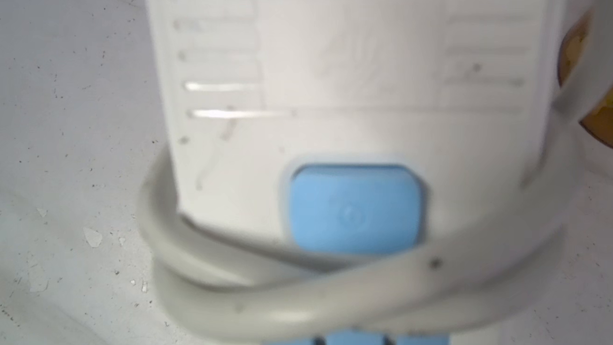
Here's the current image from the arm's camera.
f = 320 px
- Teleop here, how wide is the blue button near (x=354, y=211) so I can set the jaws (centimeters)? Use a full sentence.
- The true width of the blue button near (x=354, y=211) is 1.4 cm.
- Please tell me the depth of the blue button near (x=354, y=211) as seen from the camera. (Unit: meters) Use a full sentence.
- The z-distance from the camera to the blue button near (x=354, y=211) is 0.052 m.
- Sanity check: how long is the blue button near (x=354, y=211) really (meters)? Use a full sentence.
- Taking its longest dimension, the blue button near (x=354, y=211) measures about 0.022 m.
